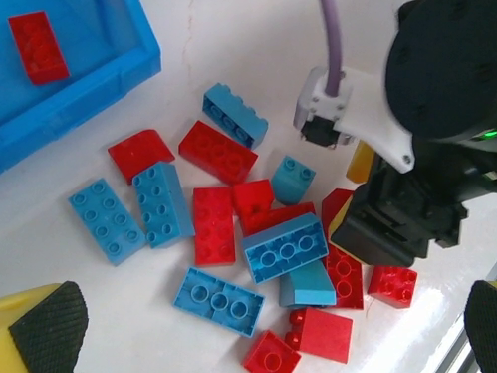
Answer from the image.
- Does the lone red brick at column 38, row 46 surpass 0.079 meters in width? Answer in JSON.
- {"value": false}
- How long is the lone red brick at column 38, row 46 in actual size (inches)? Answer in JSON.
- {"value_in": 2.6}
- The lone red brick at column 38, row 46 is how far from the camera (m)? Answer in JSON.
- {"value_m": 0.346}
